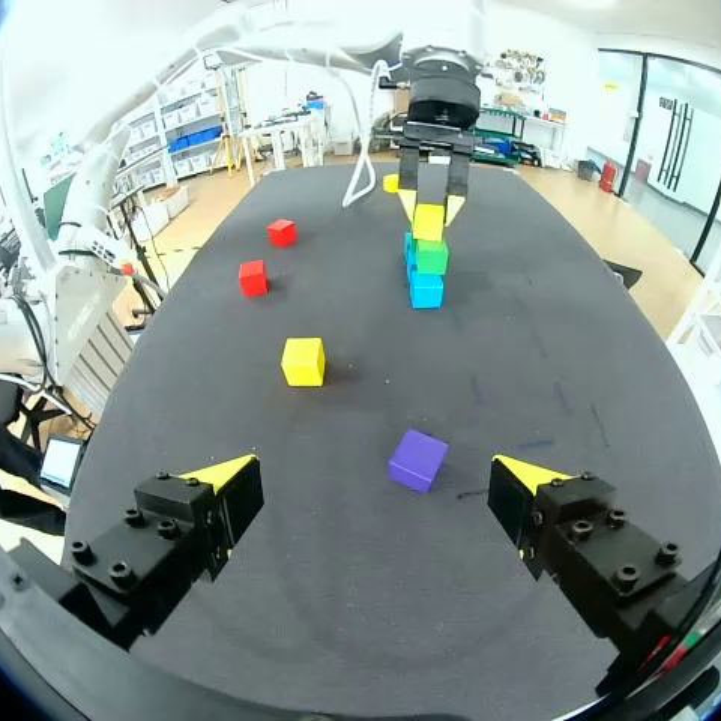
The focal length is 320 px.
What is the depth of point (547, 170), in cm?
332.5
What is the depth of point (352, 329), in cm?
31.5
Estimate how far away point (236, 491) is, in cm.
8.1
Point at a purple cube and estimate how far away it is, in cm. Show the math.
Pixel: (418, 461)
Edges: (395, 449), (438, 471)
Size in the image = sqrt((438 - 395)^2 + (471 - 449)^2) = 48 px
Actual size ≈ 3.1 cm
Depth = focal length * actual size / size in the image = 320 * 3.1 / 48 = 20.7 cm
